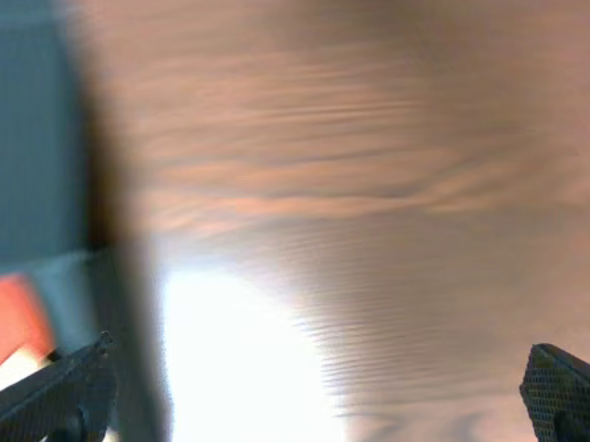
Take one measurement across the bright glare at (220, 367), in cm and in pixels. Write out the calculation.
Real size ≈ 12.2 cm
Edge pixels: (167, 367), (319, 367)
Apparent size = 319 - 167 = 152 px
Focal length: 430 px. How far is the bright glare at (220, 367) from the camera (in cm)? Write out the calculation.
Depth = focal length × real size / apparent size = 430 × 12.2 / 152 = 34.5 cm
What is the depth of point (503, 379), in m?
0.378
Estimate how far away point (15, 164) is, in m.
0.267
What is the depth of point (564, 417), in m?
0.080
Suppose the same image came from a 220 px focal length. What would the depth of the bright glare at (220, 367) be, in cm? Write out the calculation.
Depth = focal length × real size / apparent size = 220 × 12.2 / 152 = 17.7 cm
